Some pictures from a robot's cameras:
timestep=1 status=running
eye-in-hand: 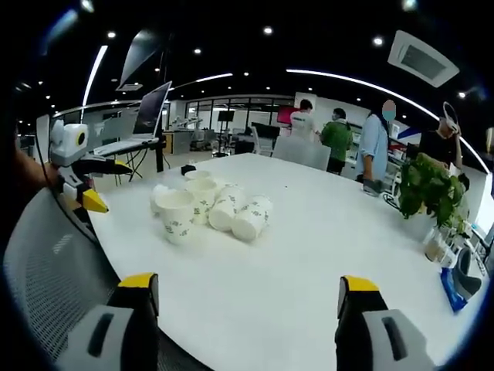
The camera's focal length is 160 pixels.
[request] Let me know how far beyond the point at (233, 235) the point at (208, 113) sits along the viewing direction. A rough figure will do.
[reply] around 189 inches
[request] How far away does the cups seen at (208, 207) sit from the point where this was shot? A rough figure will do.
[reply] around 13 inches
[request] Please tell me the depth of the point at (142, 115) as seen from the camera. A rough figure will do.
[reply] around 23 inches
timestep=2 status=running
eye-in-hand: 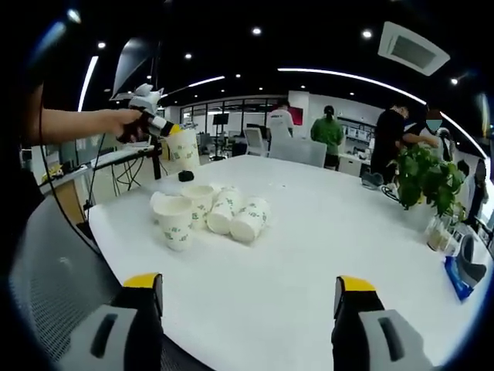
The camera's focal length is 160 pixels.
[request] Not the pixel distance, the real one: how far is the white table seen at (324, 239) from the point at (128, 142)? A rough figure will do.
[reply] around 20 inches
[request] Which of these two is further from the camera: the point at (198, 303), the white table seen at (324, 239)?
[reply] the white table seen at (324, 239)
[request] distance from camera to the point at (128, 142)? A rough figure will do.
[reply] around 12 inches
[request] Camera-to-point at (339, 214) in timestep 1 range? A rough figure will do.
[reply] around 18 inches
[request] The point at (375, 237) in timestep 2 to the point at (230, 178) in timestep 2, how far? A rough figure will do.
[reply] around 23 inches
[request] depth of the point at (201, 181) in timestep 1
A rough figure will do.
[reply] around 14 inches
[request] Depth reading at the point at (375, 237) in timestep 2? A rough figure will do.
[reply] around 13 inches
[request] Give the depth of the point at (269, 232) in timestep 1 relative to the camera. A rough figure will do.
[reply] around 14 inches
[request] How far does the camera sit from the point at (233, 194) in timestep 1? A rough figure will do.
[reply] around 14 inches
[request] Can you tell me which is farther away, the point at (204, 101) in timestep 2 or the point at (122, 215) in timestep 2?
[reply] the point at (204, 101) in timestep 2
